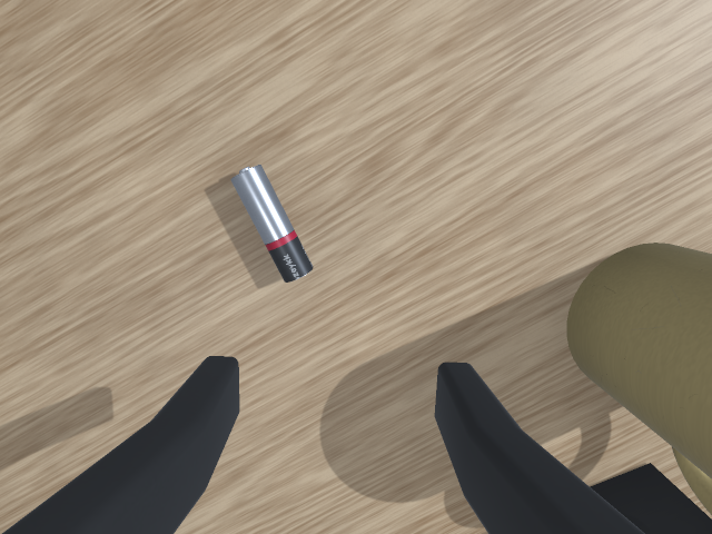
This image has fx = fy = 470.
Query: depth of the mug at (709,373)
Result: about 14.9 centimeters
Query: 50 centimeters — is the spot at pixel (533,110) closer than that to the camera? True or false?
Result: true
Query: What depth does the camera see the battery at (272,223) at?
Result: about 19.6 centimeters
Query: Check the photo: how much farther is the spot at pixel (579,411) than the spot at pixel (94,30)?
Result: about 5.2 centimeters
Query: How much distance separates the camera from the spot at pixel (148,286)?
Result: about 21.3 centimeters
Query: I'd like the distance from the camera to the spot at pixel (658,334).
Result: about 17.2 centimeters
